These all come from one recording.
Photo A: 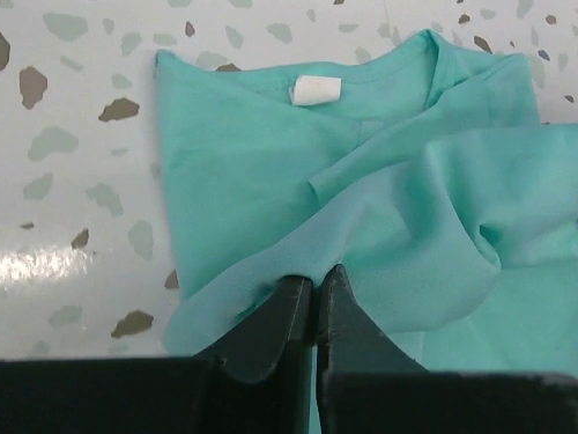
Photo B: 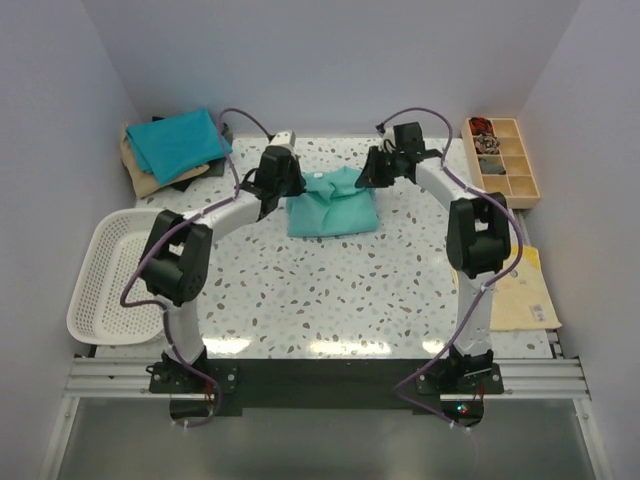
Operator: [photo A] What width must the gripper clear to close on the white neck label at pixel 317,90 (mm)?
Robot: 16 mm
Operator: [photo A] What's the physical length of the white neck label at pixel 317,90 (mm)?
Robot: 29 mm
